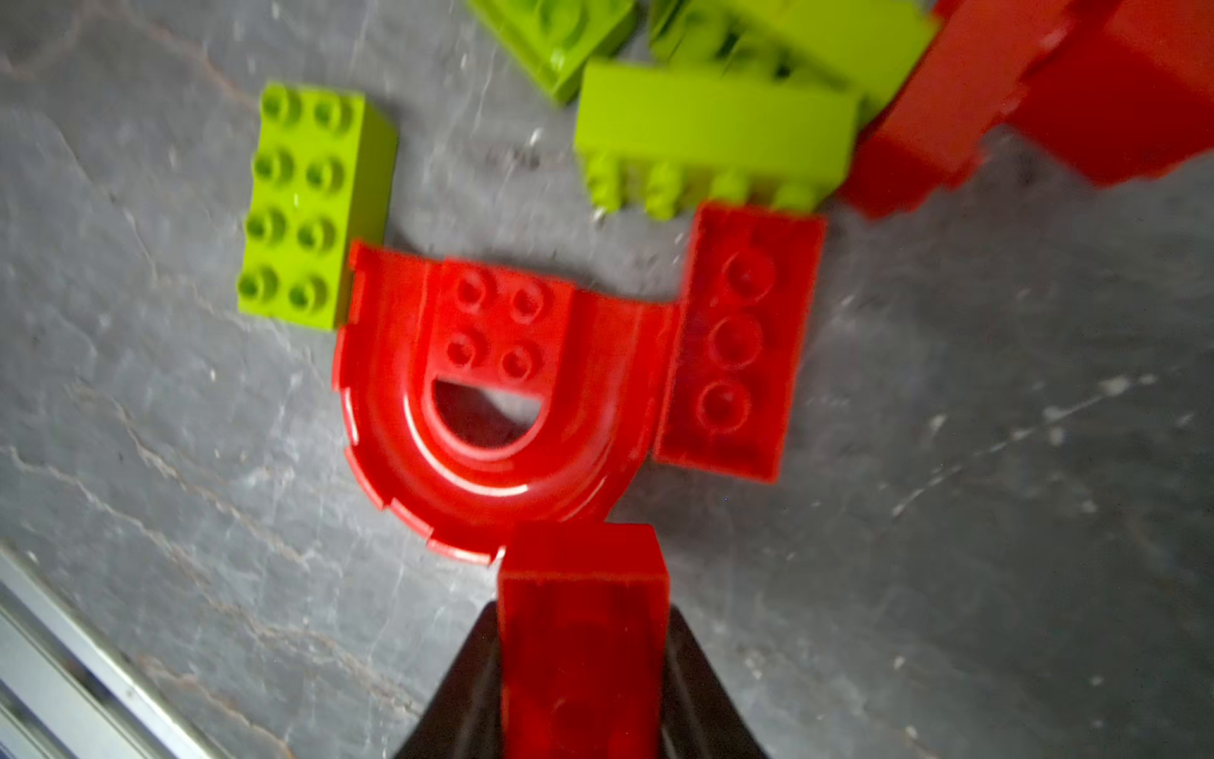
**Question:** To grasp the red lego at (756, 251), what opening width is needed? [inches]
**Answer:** approx. 1.2 inches

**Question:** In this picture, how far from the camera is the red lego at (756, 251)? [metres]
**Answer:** approx. 0.109 metres

